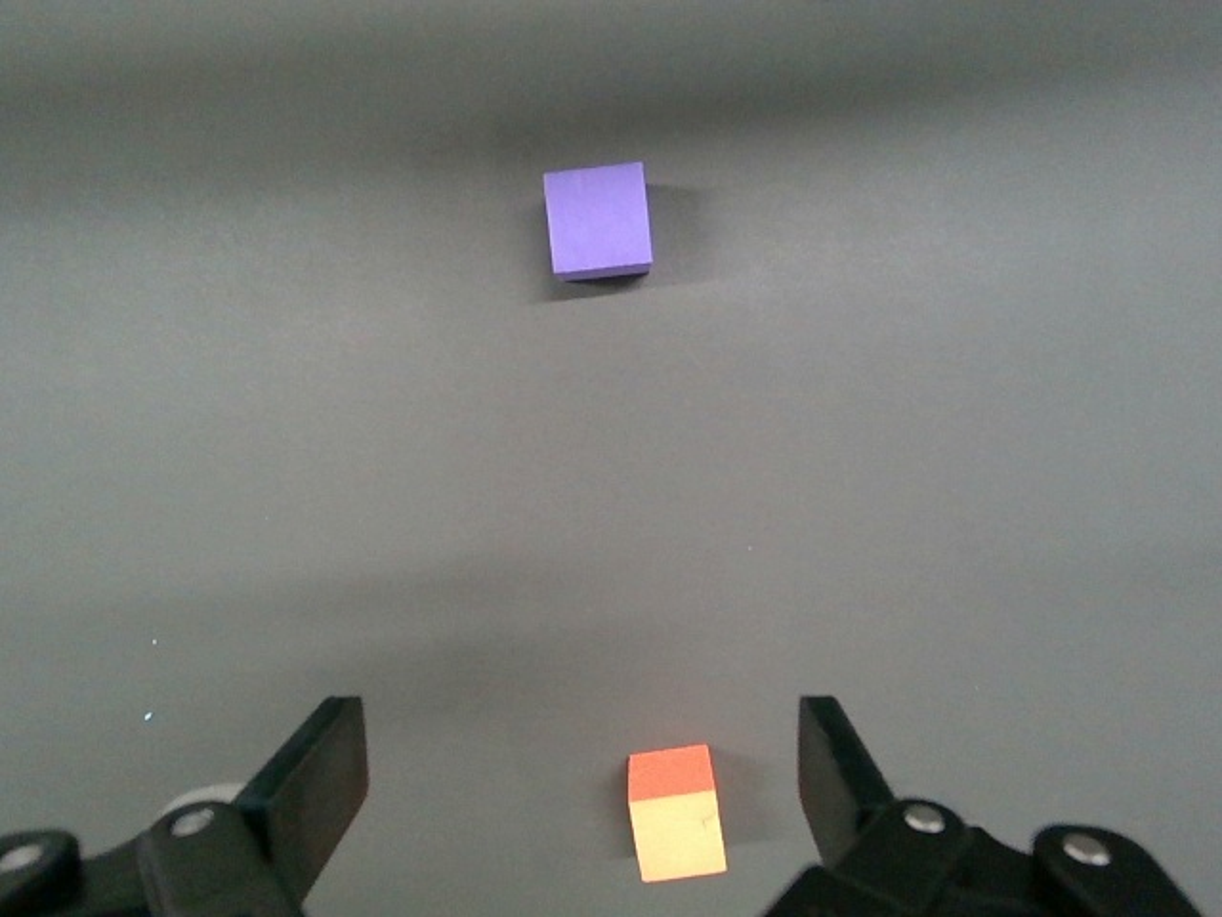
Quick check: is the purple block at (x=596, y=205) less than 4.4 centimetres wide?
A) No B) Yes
A)
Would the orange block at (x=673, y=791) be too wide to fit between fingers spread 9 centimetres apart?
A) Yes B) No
B)
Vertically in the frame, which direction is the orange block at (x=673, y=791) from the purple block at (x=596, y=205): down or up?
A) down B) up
A)
